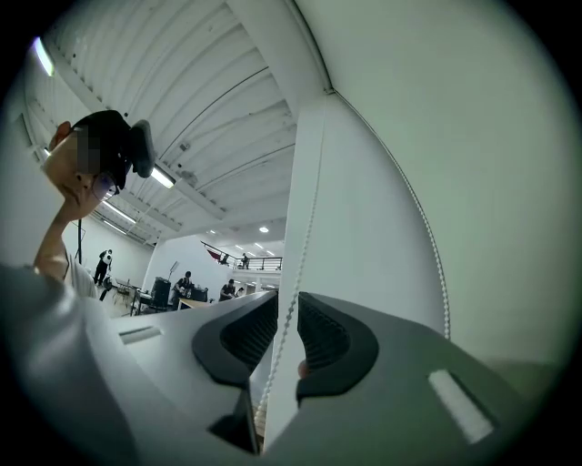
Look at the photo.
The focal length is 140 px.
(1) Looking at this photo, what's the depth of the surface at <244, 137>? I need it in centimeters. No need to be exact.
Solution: 109 centimeters
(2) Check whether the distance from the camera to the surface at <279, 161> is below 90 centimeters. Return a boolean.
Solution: false
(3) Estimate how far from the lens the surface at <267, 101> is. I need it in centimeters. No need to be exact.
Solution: 81 centimeters
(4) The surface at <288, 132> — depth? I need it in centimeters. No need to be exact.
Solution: 103 centimeters
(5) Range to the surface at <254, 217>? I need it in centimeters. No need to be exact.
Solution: 187 centimeters
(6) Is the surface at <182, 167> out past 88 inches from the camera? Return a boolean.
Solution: false
